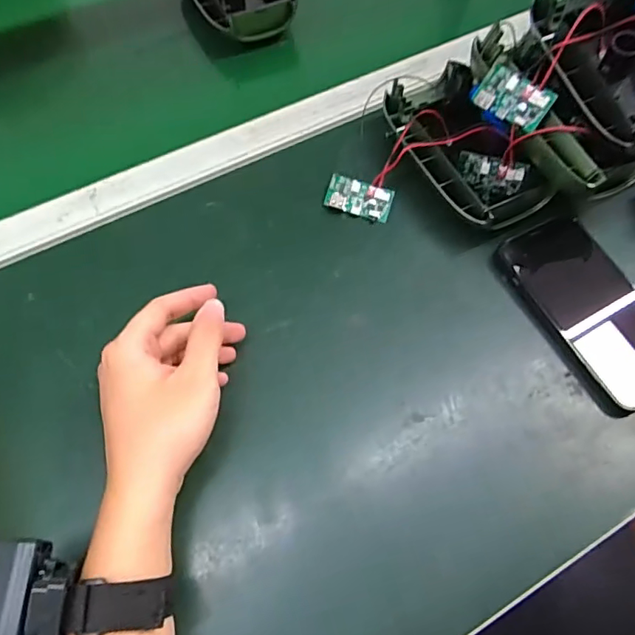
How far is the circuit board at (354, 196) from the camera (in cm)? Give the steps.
Endpoints: (326, 189), (391, 209)
Physical size ≈ 5.8 cm
Size in pixels = √((391 - 326)² + (209 - 189)²) = 68 px
Focal length ≈ 520 px
Distance from the camera = focal length × physical size / size in pixels = 520 × 5.8 / 68 = 44.4 cm
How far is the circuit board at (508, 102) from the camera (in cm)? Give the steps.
Endpoints: (481, 81), (543, 121)
Physical size ≈ 5.5 cm
Size in pixels = √((543 - 481)² + (121 - 81)²) = 74 px
Distance from the camera = focal length × physical size / size in pixels = 520 × 5.5 / 74 = 38.6 cm
